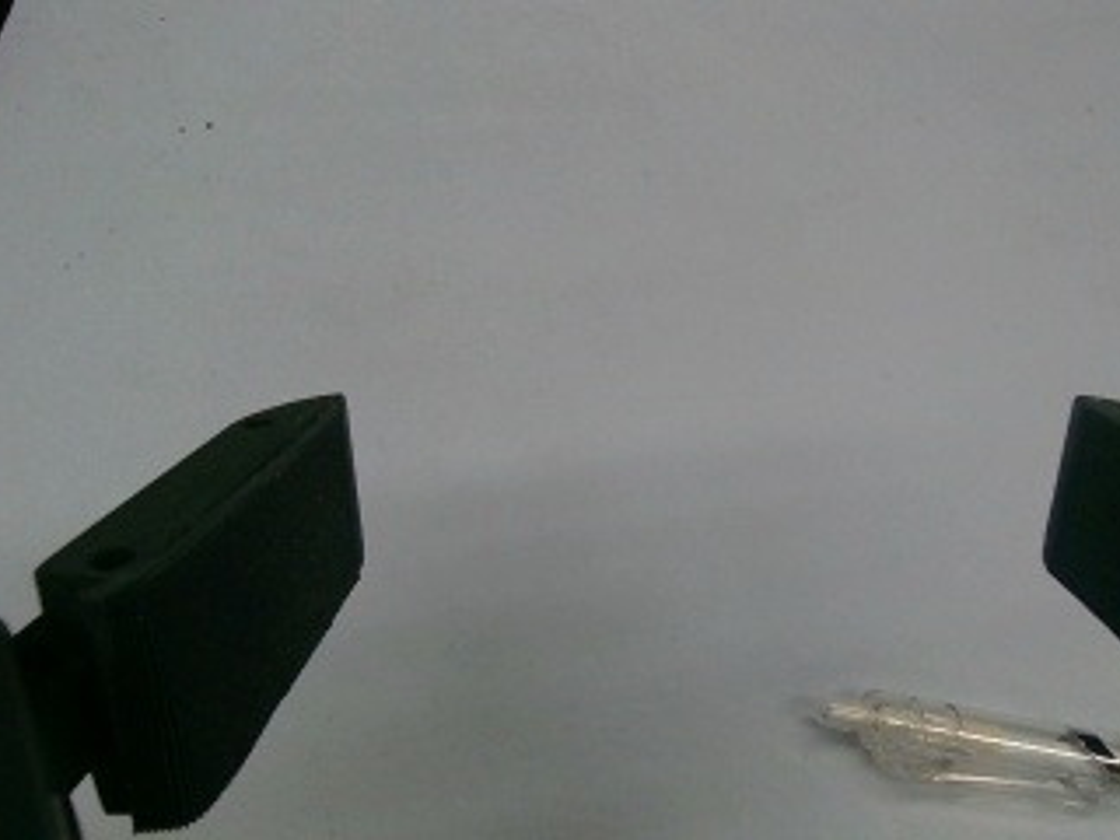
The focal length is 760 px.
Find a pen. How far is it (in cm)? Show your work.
Location: (936, 743)
Edge pixels: (1101, 799), (1112, 737)
Apparent size = √((1112 − 1101)² + (799 − 737)²) = 63 px
Physical size ≈ 1.4 cm
Distance from the camera = focal length × physical size ÷ apparent size = 760 × 1.4 ÷ 63 = 16.9 cm
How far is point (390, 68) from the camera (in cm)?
27.4
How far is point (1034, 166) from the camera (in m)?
0.302
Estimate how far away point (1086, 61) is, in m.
0.359
